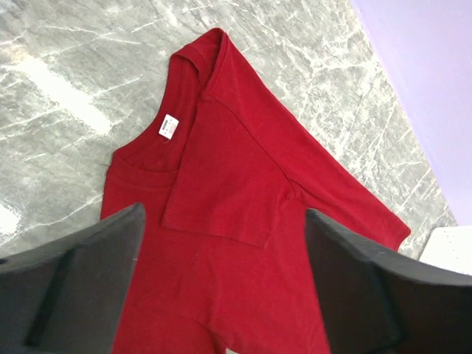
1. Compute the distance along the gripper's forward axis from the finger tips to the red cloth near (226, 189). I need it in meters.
0.17 meters
